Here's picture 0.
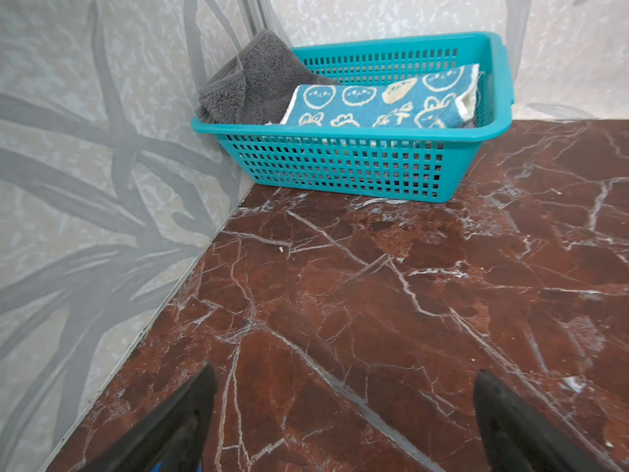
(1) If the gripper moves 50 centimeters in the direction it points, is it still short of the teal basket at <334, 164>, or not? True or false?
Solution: false
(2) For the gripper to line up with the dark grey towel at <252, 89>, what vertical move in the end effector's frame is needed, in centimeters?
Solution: up 9.1 centimeters
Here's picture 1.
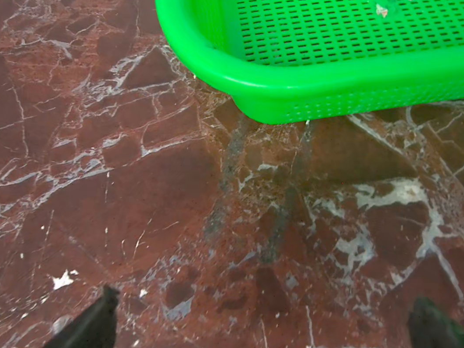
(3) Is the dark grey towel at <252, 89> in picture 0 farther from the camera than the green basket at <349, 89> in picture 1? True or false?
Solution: true
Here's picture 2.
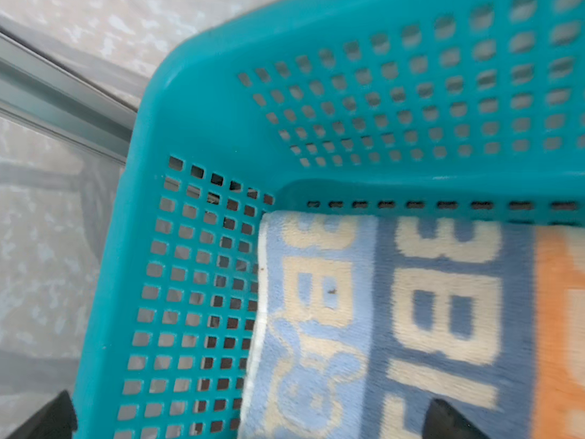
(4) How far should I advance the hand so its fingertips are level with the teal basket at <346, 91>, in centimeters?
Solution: 10.4 centimeters
